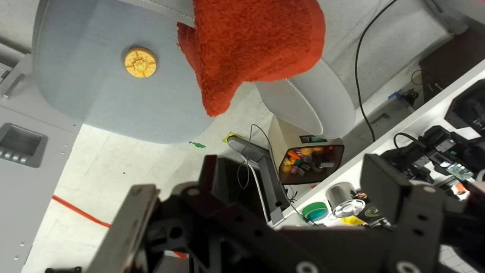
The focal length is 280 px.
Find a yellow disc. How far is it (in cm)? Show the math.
Pixel: (140, 62)
Opposite edges: (124, 62), (156, 62)
Apparent size = 156 - 124 = 32 px
Physical size ≈ 7.4 cm
Distance = focal length × physical size / apparent size = 280 × 7.4 / 32 = 64.8 cm
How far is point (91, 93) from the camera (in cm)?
71.6
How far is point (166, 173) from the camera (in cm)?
163.9
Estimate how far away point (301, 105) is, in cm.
32.3
